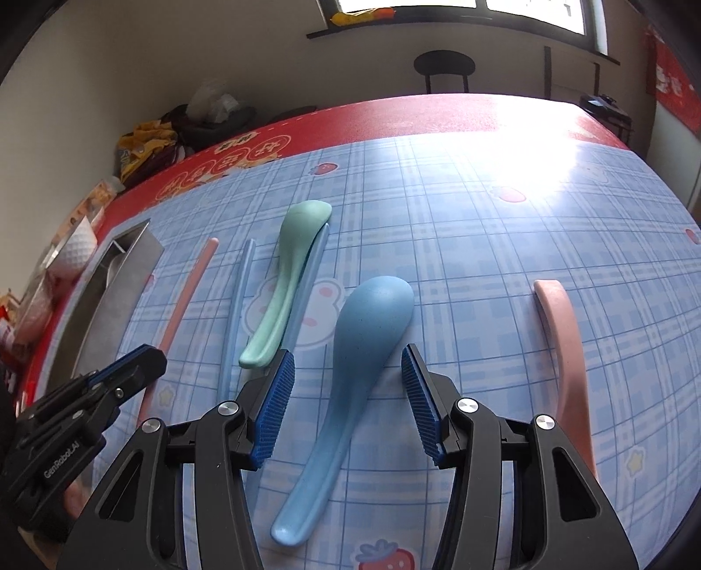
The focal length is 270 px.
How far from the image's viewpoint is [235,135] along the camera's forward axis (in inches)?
34.23

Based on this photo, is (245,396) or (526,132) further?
(526,132)

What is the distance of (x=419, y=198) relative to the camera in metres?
0.20

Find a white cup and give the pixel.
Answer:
[76, 246]

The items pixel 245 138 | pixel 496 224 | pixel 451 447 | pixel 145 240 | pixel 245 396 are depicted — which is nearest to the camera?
pixel 451 447

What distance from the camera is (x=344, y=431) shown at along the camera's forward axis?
0.11 metres

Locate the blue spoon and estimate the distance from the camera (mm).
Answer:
(372, 316), 123 mm

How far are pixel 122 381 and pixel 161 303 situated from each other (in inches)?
4.69

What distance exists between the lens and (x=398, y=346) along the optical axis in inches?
5.15

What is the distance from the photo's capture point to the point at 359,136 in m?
0.30

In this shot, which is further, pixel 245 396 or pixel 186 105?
pixel 186 105

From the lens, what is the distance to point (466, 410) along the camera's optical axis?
71 mm

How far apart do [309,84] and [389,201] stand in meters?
1.06

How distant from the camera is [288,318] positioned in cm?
15.4

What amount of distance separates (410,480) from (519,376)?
0.07 m

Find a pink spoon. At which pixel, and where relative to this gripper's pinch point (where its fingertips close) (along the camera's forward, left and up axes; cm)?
[564,342], offset (-4.0, -9.5, 1.4)

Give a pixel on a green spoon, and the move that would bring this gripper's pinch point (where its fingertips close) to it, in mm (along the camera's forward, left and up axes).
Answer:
[289, 272], offset (39, 37, 48)

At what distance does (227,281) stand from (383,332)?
0.13 metres

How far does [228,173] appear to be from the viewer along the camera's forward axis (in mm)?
332

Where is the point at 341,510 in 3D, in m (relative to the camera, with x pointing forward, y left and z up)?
(0.089, 0.002, -0.095)

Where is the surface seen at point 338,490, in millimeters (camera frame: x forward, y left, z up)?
(95, 3, -87)
